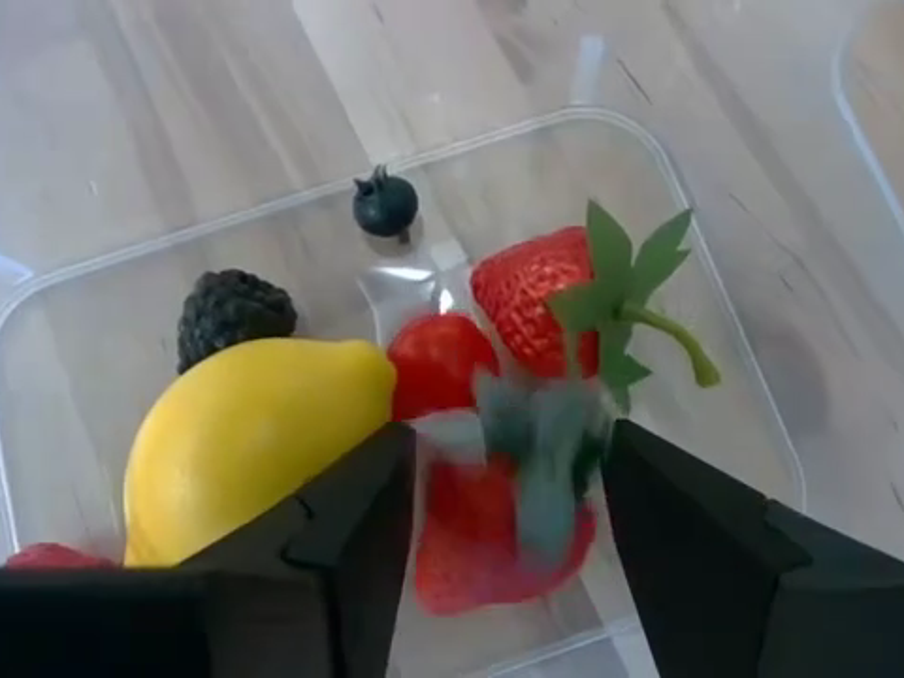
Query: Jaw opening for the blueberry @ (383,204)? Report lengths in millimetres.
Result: 14
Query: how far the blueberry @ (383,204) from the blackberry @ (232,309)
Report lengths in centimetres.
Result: 3.8
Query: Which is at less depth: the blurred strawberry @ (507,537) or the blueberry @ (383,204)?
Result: blurred strawberry
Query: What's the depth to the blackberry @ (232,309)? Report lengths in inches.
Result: 4.7
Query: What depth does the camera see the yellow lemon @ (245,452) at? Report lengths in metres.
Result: 0.096
